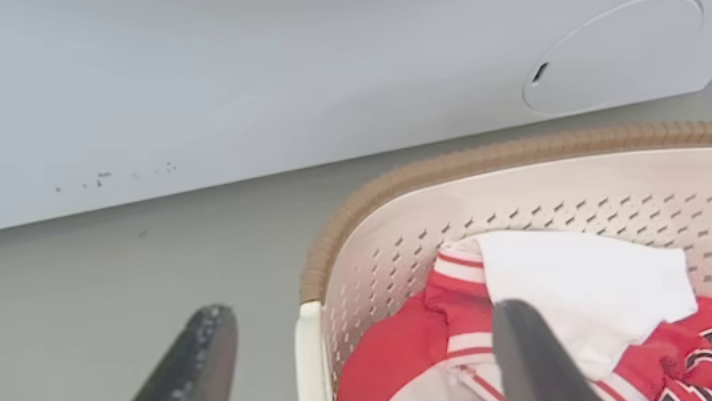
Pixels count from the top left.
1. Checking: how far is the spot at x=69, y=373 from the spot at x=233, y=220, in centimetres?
Around 14.1 centimetres.
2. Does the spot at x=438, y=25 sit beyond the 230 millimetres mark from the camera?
Yes
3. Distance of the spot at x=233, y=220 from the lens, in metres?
About 0.451 metres.
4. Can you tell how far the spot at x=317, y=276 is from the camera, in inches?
10.5 inches or so.
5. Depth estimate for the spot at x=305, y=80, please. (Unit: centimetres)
It's 36.1 centimetres away.
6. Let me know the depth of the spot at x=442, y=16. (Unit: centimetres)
Close to 34.3 centimetres.
